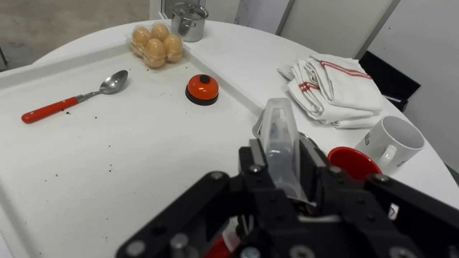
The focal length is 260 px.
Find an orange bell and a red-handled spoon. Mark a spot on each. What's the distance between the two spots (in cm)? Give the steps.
Orange bell: at (203, 89), depth ≈ 52.3 cm
Red-handled spoon: at (113, 82), depth ≈ 50.2 cm
Offset in the image plane ≈ 17.0 cm
Depth offset = 52.3 - 50.2 = 2.1 cm
Total distance = sqrt(offset in the image plane^2 + depth offset^2) = sqrt(17.0^2 + 2.1^2) = 17.1 cm
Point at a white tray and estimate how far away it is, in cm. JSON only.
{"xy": [143, 143], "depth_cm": 45.2}
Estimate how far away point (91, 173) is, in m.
0.40
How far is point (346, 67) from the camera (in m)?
0.64
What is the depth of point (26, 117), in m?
0.42
